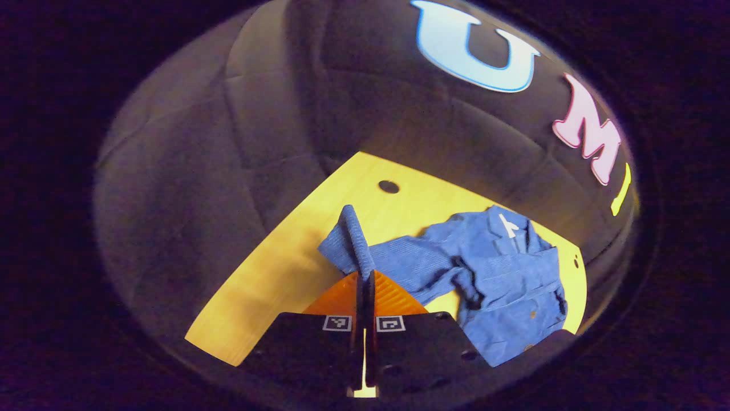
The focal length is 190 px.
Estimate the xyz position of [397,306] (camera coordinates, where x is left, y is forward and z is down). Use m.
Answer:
(-0.019, 0.092, 0.063)

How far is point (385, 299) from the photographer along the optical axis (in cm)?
10.1

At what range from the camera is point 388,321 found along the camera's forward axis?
0.240 feet

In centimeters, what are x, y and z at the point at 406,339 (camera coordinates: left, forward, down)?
(-1.8, 5.9, 6.3)

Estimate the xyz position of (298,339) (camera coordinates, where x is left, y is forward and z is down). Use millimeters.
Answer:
(29, 57, 64)

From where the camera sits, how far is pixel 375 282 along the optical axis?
4.87 inches

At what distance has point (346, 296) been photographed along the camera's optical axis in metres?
0.107

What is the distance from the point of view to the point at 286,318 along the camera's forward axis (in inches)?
2.80

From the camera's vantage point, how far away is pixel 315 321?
0.072 meters

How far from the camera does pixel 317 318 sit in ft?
0.246

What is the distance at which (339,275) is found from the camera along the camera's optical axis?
277 mm

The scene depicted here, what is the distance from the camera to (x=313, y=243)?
1.033ft
